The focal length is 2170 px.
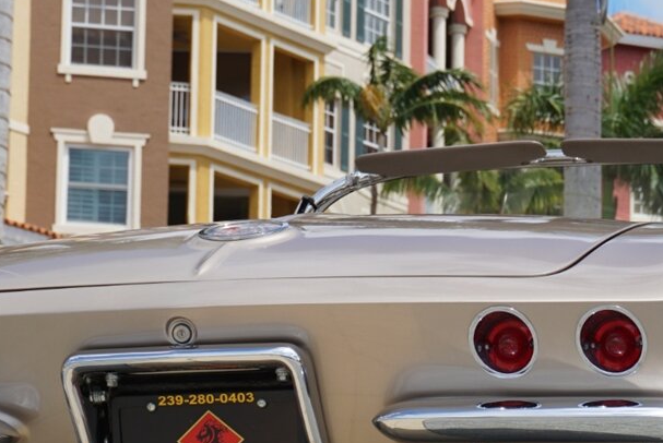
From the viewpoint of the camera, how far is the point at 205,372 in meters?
4.13

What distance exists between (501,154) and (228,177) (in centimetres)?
4037

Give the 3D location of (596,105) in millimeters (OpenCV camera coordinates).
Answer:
(2332, -1023, 19016)

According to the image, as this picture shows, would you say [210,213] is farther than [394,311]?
Yes

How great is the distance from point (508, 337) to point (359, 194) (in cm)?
3933

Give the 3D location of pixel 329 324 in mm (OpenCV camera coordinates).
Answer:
(-4, 193, 4064)

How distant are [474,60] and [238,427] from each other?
54850mm

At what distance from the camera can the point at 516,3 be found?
61.1 metres

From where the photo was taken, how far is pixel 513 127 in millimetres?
35494

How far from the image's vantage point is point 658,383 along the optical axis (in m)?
3.95

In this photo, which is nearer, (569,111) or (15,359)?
(15,359)

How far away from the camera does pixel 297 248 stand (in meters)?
4.30

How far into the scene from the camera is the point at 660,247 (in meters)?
4.17

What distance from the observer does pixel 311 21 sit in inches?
1933

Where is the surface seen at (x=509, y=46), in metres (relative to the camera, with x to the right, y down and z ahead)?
(5.06, -4.98, 61.60)

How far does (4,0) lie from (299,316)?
13066 millimetres

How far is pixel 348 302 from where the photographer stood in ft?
13.4

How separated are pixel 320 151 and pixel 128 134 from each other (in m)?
6.25

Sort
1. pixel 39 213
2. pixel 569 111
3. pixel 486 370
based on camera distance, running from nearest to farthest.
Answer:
pixel 486 370 → pixel 569 111 → pixel 39 213

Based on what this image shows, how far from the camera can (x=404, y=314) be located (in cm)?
404

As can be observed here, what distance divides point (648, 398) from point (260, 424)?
0.74 meters

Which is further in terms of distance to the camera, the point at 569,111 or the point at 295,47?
the point at 295,47

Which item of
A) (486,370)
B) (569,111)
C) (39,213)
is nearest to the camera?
(486,370)
